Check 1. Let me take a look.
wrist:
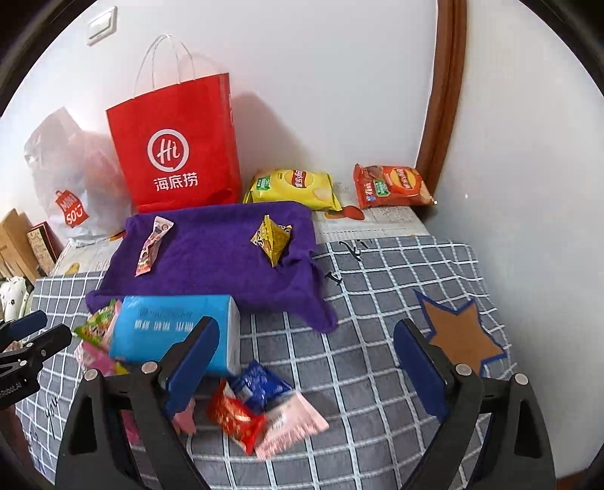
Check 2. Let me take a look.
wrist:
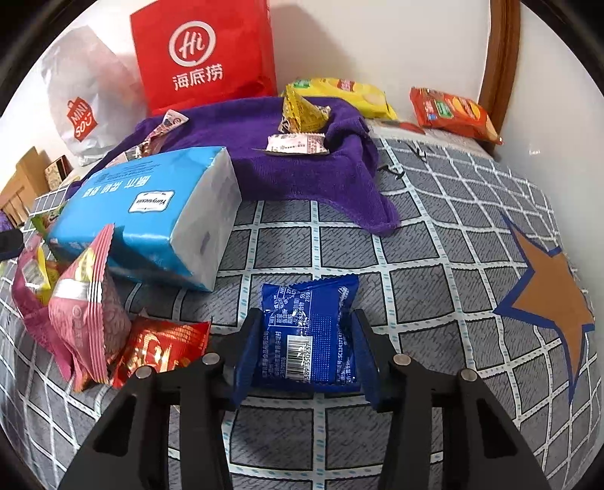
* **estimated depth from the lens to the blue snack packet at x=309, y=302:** 11 cm
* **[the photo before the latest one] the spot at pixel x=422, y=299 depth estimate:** 31 cm
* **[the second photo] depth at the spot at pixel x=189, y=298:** 13 cm
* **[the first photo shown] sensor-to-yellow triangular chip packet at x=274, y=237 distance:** 32 cm
